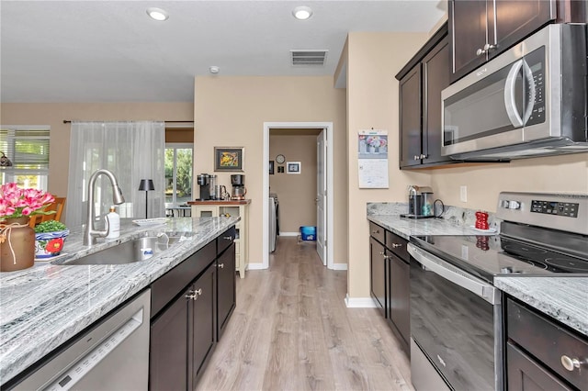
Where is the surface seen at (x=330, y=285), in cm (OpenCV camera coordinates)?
(42, 104, 324)

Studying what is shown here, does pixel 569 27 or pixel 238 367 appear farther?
pixel 238 367

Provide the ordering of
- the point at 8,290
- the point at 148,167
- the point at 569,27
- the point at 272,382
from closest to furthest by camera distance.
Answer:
the point at 8,290 < the point at 569,27 < the point at 272,382 < the point at 148,167

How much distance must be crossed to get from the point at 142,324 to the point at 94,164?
4960mm

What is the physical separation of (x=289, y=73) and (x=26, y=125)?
16.1 feet

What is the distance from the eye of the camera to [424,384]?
142cm

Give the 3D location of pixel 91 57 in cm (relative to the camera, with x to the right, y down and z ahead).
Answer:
(-246, -168, 342)

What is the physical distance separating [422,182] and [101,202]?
16.0ft

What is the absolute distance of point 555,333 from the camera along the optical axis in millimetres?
700

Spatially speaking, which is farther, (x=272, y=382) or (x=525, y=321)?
(x=272, y=382)

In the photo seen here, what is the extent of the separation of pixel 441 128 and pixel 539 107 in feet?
2.56

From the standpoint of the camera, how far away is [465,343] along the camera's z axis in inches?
43.0

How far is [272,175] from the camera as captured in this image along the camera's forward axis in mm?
6770

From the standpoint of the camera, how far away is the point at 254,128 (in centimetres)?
397

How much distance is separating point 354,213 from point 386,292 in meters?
0.81

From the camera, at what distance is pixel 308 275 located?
361 centimetres

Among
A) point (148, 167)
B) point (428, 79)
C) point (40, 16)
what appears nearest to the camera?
point (428, 79)

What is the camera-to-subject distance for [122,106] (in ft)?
16.7

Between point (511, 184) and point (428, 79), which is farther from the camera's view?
point (428, 79)

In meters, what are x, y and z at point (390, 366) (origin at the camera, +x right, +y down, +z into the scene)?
(0.61, 1.08, 1.78)

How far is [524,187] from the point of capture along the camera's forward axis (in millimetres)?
1604

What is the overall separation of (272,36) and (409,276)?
2615 mm

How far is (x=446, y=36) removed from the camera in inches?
73.1
